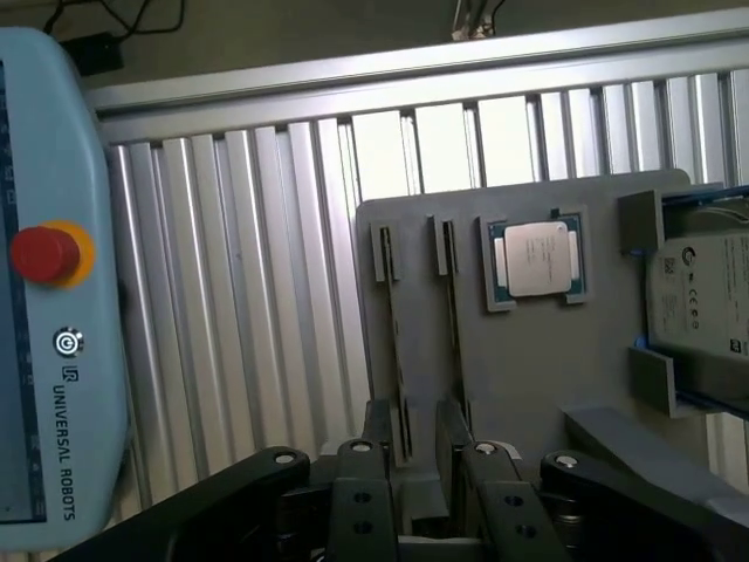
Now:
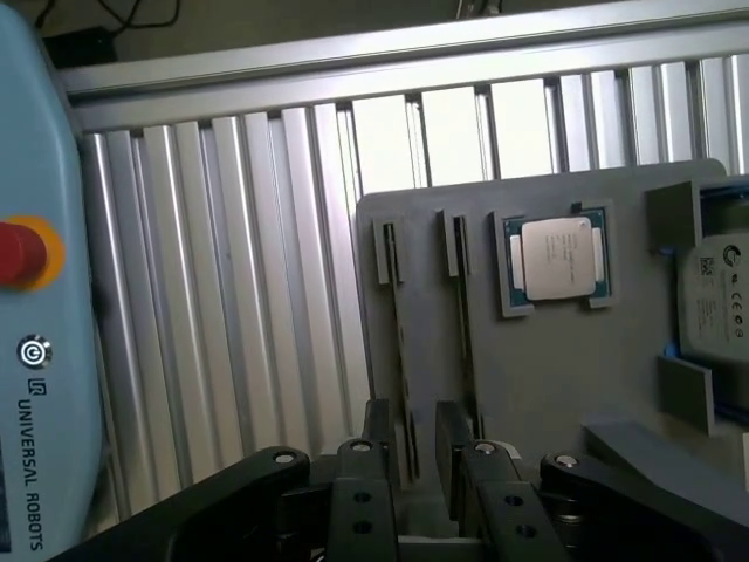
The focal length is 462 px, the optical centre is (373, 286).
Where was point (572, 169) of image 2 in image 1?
[552, 177]
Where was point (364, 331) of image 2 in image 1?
[363, 325]
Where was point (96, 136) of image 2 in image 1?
[120, 148]
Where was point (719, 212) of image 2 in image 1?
[679, 217]
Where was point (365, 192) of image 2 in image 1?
[364, 199]
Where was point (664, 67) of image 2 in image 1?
[634, 85]
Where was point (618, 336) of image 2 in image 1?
[593, 329]
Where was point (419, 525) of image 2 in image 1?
[414, 503]
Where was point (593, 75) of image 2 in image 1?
[571, 92]
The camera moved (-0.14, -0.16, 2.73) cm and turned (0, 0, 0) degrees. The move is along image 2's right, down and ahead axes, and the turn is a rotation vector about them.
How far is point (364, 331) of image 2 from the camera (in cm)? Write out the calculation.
Match in image 1: (363, 325)
Lens distortion: small
Without the rotation = (363, 325) rotated by (0, 0, 0) degrees = (363, 325)
Disparity in y = 325 - 331 = -6 px, too small to triangulate
Depth by eye ≈ 27.0 cm
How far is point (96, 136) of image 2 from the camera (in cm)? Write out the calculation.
Match in image 1: (120, 148)
Lens distortion: small
Without the rotation = (120, 148) rotated by (0, 0, 0) degrees = (120, 148)
Disparity in x = 120 - 96 = 24 px
Pixels from centre = 120 - 373 = -253 px
Depth = (focal length × move right - pixels from centre × move ahead) / disparity = (462 × (-0.14) - (-253) × 2.73) / 24 = (-64.68 - (-690.69)) / 24 = 626.01 / 24 = 26.1 cm
